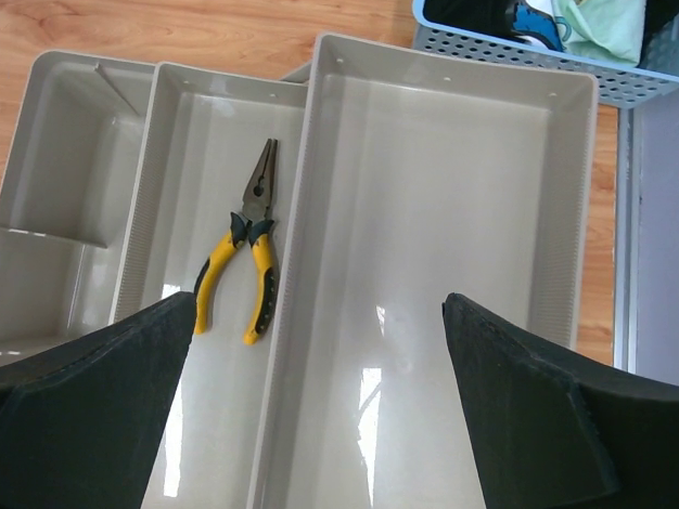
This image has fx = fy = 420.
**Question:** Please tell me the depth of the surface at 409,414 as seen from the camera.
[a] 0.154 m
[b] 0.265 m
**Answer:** [b]

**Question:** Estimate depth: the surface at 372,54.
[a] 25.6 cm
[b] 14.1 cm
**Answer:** [a]

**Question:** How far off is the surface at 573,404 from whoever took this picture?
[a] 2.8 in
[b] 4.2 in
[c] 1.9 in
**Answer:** [a]

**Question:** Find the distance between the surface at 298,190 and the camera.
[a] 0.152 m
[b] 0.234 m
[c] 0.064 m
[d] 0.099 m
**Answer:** [b]

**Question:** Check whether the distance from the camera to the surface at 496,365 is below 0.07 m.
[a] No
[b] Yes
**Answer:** [a]

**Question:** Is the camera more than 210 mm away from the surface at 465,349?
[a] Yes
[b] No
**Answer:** [b]

